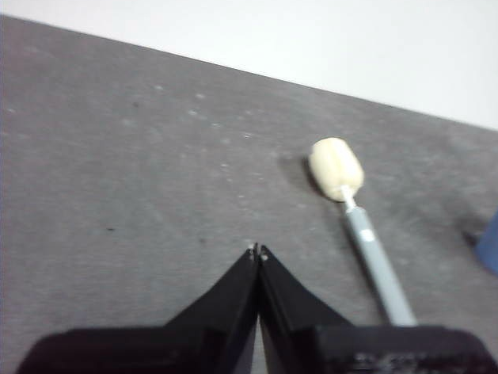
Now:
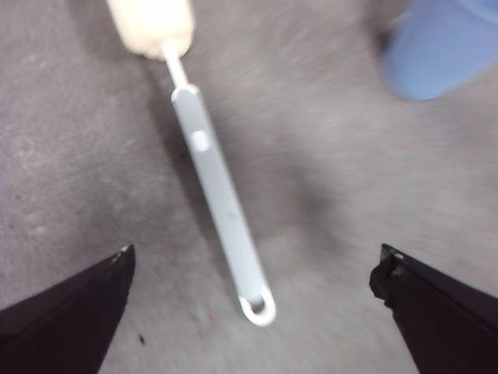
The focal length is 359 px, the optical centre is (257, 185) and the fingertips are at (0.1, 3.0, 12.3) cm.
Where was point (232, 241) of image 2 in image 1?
[393, 297]
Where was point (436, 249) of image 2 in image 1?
out of view
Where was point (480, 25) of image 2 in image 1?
out of view
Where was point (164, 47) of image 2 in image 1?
[342, 188]
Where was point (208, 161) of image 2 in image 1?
[373, 247]
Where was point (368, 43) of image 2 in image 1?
[461, 237]
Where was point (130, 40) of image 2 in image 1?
[327, 176]
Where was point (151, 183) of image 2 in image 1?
[325, 253]
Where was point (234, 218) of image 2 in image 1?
[394, 284]
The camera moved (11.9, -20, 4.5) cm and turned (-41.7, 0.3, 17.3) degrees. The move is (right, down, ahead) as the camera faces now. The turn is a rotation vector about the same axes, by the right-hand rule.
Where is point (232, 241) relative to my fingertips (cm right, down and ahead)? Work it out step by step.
Same point in image 1: (393, 297)
Lens distortion: small
Without the rotation = (393, 297) rotated by (41.7, -0.3, -17.3) degrees = (389, -26)
Parallax in y = -26 - 241 = -267 px
Pixels from centre = -26 - 185 = -211 px
Depth = (focal length * move down - pixels from centre * move ahead) / parallax = (359 * (-20) - (-211) * 4.5) / (-267) = (-7180 - (-949.5)) / (-267) = -6230.5 / (-267) = 23.3 cm
Right of the camera = (x - centre x) * depth / focal length = (232 - 257) * 23.3 / 359 = -1.6 cm
Down from the camera = (y - centre y) * depth / focal length = (241 - 185) * 23.3 / 359 = 3.6 cm
Offset = (right, down, depth) - fingertips = (-1.6, 3.6, 23.3) - (0.1, 3.0, 12.3) = (-1.7, 0.6, 11.0) cm
Is that point where the fingertips would close? no
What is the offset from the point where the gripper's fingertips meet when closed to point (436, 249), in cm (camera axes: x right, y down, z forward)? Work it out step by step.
Same point in image 1: out of view, so can't triangulate
Depth ~ 26.3 cm
Right of the camera = (x - centre x) * depth / focal length = (436 - 257) * 26.3 / 359 = 13.1 cm
Down from the camera = (y - centre y) * depth / focal length = (249 - 185) * 26.3 / 359 = 4.7 cm
Offset = (right, down, depth) - fingertips = (13.1, 4.7, 26.3) - (0.1, 3.0, 12.3) = (13.0, 1.7, 14.0) cm
Is that point where the fingertips would close? no
